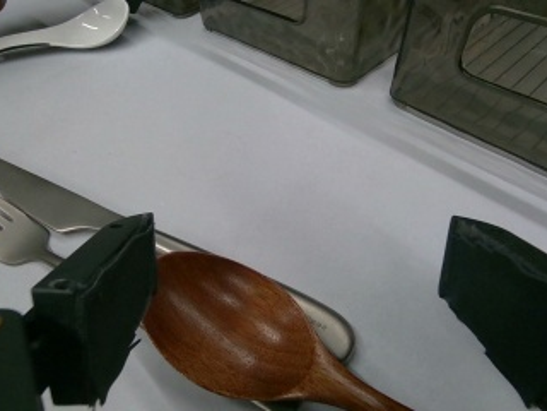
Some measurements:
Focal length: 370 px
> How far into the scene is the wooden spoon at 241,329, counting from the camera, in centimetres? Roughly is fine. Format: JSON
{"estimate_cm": 12}
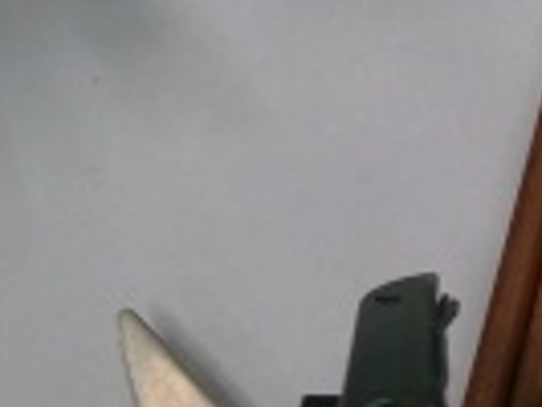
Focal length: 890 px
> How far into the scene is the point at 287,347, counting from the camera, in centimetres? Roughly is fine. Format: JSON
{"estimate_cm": 15}
